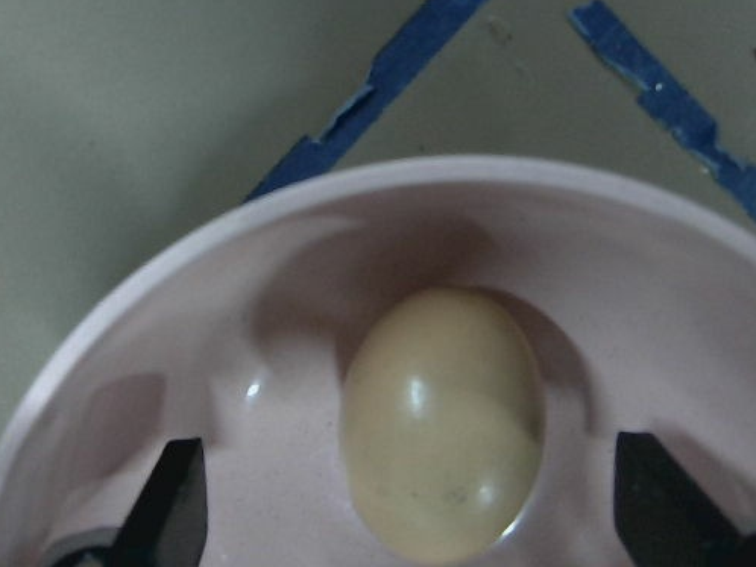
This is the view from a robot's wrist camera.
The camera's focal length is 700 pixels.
fingertip distance (the egg)	1.2 in.
